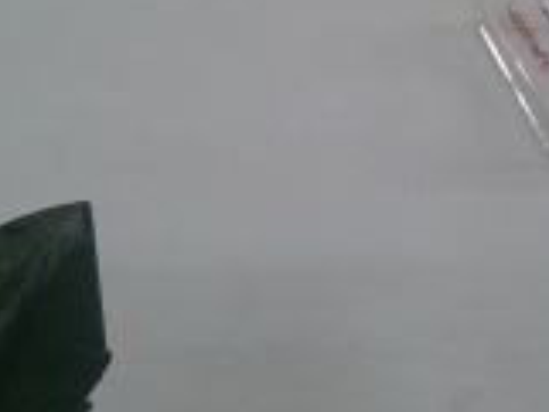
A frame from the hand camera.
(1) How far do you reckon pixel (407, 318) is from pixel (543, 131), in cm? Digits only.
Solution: 9.0
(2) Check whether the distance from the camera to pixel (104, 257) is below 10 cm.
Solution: No
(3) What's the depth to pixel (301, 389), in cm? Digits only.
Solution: 16.5
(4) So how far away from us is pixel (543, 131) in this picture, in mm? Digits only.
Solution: 231
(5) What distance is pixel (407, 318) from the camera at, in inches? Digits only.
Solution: 7.1
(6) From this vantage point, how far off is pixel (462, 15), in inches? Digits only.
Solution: 11.0
